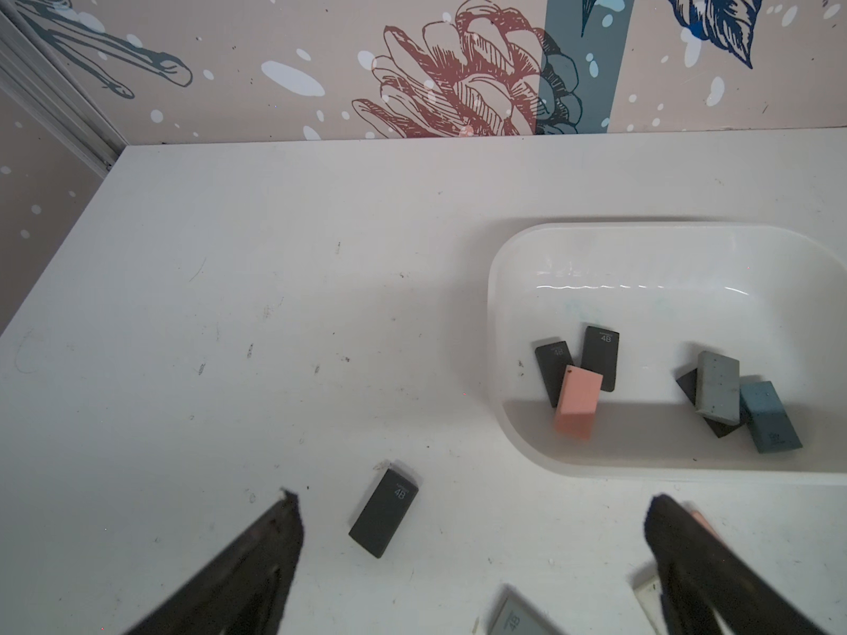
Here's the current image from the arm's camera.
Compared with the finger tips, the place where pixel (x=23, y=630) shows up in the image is lower.
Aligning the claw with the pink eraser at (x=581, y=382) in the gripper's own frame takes 8 centimeters to the right and 7 centimeters down.
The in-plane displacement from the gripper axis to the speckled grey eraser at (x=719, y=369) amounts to 18 centimeters to the right and 6 centimeters down.
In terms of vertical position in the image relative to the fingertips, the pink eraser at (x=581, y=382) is further up.
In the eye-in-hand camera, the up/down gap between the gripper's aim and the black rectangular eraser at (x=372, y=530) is 14 centimeters down.
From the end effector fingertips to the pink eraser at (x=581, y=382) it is 18 centimeters.
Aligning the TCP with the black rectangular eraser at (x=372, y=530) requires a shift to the left.
